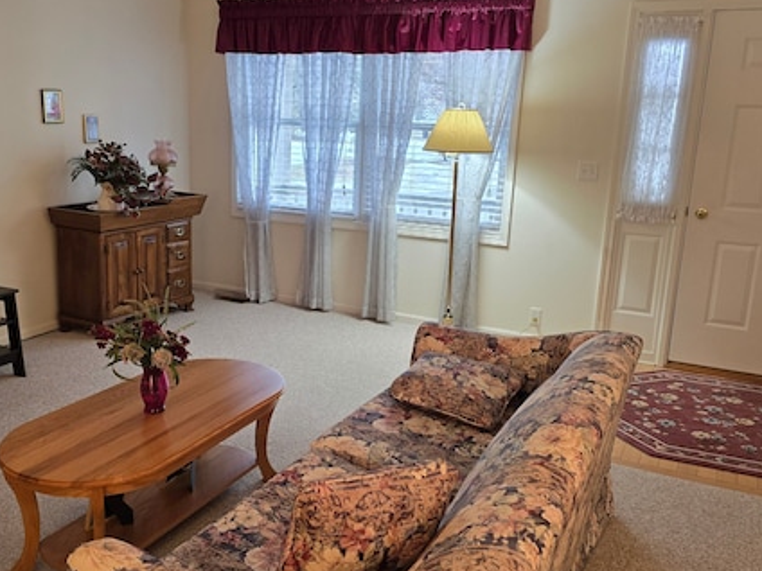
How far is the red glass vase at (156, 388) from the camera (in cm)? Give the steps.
Opposite edges: (154, 366), (154, 415)
Physical span ≈ 17.3 cm
Span in pixels = 415 - 366 = 49 px
Focal length ≈ 740 px
Depth = focal length * physical span / span in pixels = 740 * 17.3 / 49 = 261.3 cm
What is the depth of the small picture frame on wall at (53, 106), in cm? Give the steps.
Opposite edges: (51, 88), (53, 124)
Physical span ≈ 23.5 cm
Span in pixels = sqrt((53 - 51)^2 + (124 - 88)^2) = 36 px
Depth = focal length * physical span / span in pixels = 740 * 23.5 / 36 = 483.1 cm
